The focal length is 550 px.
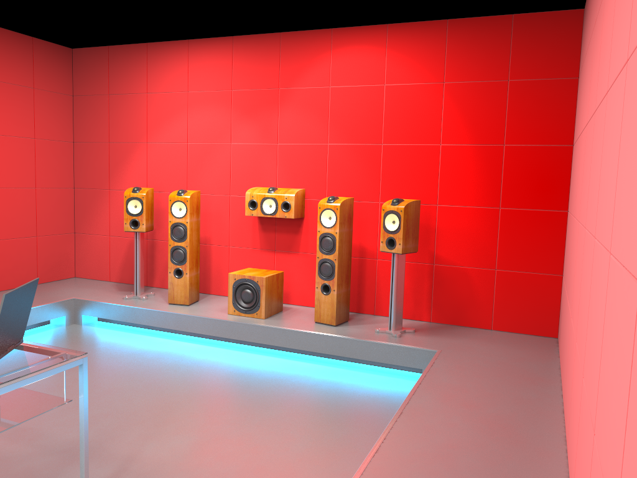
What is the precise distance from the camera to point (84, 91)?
5.94 metres

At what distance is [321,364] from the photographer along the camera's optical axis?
14.1 feet

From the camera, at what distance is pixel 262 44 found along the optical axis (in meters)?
5.09

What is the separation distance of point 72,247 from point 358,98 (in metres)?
3.62

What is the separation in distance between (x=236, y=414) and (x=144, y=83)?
374 centimetres

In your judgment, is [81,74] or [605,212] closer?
[605,212]

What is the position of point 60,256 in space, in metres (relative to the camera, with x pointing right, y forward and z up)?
(-2.80, 6.00, -0.19)

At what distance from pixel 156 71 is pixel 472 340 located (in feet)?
13.0

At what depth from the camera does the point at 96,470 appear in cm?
265

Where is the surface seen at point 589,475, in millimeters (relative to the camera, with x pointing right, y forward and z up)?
(767, 1561, -668)

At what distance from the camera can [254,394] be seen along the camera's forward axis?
365 centimetres

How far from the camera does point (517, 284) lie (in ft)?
14.5

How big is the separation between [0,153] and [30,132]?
1.36 ft

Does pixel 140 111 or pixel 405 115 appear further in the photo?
pixel 140 111

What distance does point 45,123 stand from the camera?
225 inches

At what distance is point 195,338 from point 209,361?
67cm

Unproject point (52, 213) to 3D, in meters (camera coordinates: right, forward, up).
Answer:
(-2.83, 5.86, 0.27)

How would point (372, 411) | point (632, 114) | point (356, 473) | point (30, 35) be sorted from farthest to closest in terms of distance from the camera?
point (30, 35) > point (372, 411) > point (356, 473) > point (632, 114)

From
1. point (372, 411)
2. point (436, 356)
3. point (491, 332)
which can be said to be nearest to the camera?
point (372, 411)

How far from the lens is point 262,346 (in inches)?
184

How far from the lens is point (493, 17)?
4.32 m

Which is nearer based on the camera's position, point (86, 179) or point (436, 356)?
point (436, 356)

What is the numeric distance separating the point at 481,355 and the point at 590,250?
76.2 inches
